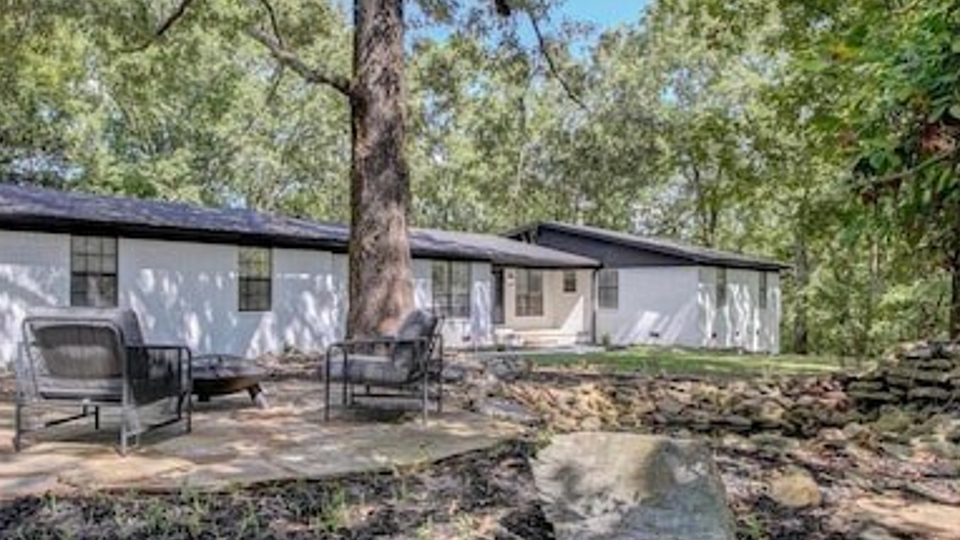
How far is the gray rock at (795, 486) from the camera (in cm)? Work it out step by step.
Edge pixels: (768, 494), (822, 494)
Physical size ≈ 29.3 cm
Size in pixels = 822 − 768 = 54 px
Focal length ≈ 780 px
Depth = focal length × physical size ÷ size in pixels = 780 × 29.3 ÷ 54 = 423.2 cm
